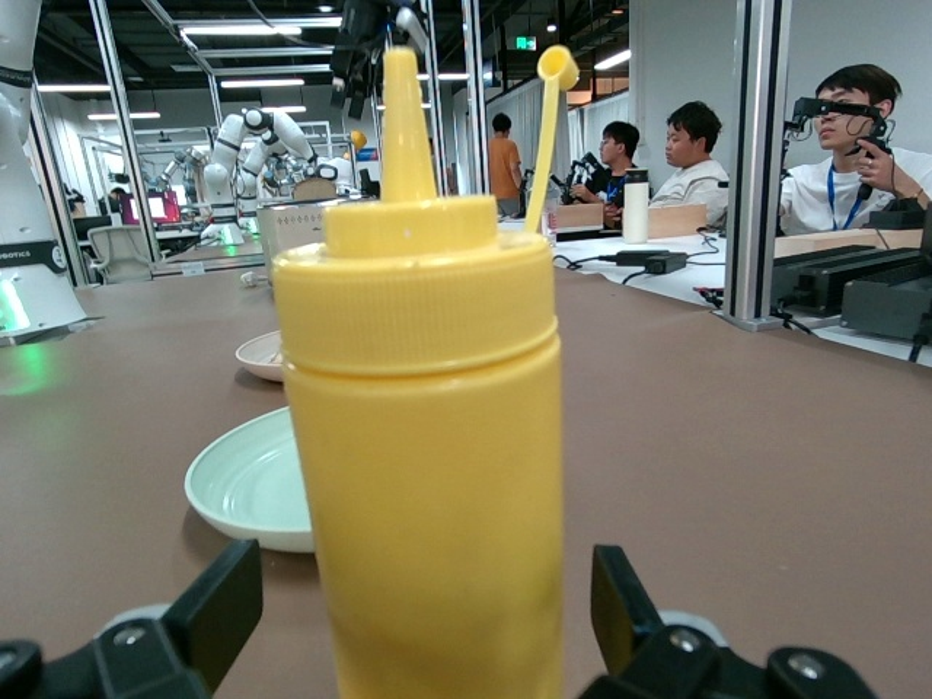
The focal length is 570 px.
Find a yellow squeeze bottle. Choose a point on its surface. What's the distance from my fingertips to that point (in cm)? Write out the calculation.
Where the fingertips would meet: pixel (432, 557), depth ≈ 16.4 cm
Yellow squeeze bottle: pixel (424, 439), depth ≈ 10.8 cm
Ahead = object depth − fingertip depth = 10.8 − 16.4 = -5.6 cm
Right of the fingertips ≈ 0.2 cm
Down from the fingertips ≈ -4.3 cm
Straight-line distance = √(ahead² + right² + down²) = √((-5.6)² + 0.2² + (-4.3)²) = 7.1 cm
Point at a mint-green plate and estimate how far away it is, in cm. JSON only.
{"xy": [249, 482], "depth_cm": 35.6}
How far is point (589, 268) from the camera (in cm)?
121.8
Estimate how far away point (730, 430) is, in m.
0.402
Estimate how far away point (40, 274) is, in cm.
91.0
